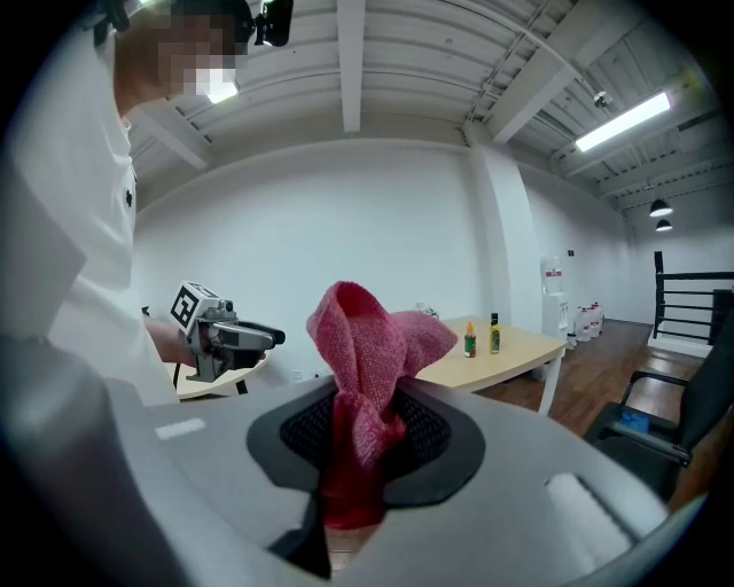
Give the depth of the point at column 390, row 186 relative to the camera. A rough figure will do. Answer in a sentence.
Relative to the camera, the point at column 390, row 186 sits at a depth of 1.5 meters.

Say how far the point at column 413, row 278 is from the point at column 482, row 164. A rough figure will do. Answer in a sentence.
The direct distance between the point at column 413, row 278 and the point at column 482, row 164 works out to 1.4 meters.

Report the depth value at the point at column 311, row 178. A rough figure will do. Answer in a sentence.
The distance from the camera to the point at column 311, row 178 is 1.4 meters.

